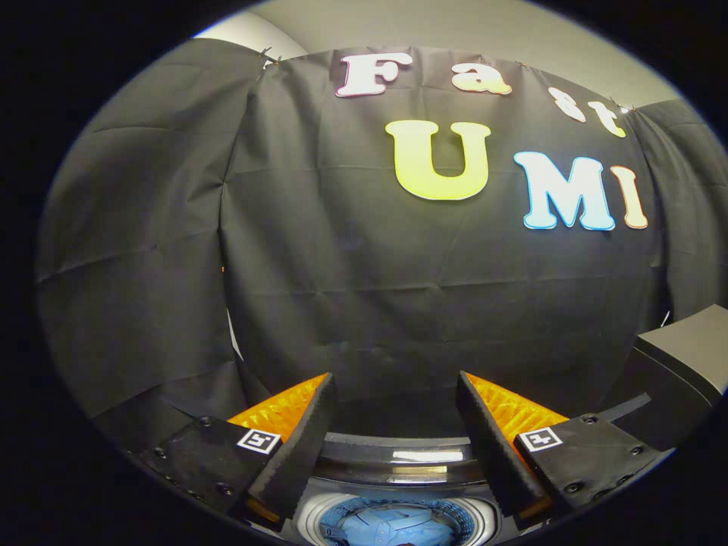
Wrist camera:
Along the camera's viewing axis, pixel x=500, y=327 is 65.3 cm out.
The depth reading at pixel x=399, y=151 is 65.0 cm.
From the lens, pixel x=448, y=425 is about 70.6 cm away.
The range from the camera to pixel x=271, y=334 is 65.8 cm.
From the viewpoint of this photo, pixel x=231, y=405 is 54.3 cm away.
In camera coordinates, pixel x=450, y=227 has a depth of 66.0 cm.
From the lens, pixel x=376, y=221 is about 66.8 cm away.
